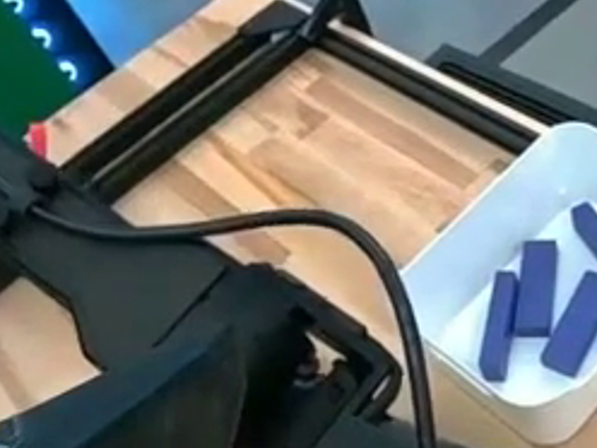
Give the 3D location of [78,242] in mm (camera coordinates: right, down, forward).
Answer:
(-85, 7, 340)

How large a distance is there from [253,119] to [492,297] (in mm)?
351

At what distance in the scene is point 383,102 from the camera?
747 mm

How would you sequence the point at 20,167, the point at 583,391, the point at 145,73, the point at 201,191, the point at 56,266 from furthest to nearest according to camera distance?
1. the point at 145,73
2. the point at 201,191
3. the point at 583,391
4. the point at 20,167
5. the point at 56,266

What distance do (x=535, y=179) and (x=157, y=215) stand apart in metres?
0.367

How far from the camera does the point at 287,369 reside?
0.315m

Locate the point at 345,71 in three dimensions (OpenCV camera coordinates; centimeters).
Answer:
(5.0, -15.4, 79.7)

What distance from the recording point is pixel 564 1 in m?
2.043

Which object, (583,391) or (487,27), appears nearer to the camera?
(583,391)

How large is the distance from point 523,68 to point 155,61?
1.279 meters

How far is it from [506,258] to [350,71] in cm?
31.0

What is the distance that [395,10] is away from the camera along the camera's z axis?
228.4 cm

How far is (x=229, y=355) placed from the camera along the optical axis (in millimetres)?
107

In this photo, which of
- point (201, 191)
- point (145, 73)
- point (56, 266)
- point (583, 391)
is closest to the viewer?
point (56, 266)

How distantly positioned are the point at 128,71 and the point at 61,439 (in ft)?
2.852

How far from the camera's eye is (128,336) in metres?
0.317

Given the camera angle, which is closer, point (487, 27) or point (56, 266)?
point (56, 266)

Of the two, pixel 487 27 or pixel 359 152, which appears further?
pixel 487 27

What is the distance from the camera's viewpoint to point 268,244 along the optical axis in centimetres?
68.7

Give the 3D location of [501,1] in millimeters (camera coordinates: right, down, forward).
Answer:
(570, -628, 2134)

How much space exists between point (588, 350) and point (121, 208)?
46.8 centimetres

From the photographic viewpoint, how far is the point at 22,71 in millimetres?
1746

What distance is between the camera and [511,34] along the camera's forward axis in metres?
2.033
